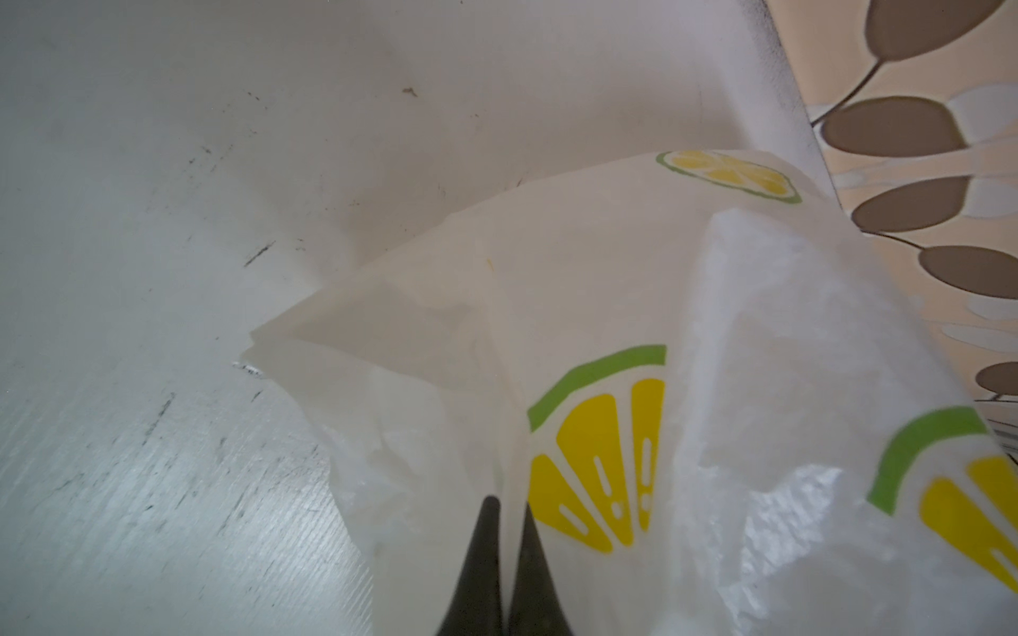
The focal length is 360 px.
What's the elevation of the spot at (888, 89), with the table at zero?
Approx. 0.042 meters
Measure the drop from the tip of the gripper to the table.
Approx. 0.102 meters
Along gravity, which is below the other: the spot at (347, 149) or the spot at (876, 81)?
The spot at (347, 149)
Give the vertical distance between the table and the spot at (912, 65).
Approx. 0.057 meters
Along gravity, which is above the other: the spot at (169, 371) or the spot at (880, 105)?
The spot at (880, 105)
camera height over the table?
Approx. 0.175 meters
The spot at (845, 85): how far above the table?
Approx. 0.016 meters
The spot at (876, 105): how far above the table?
Approx. 0.032 meters
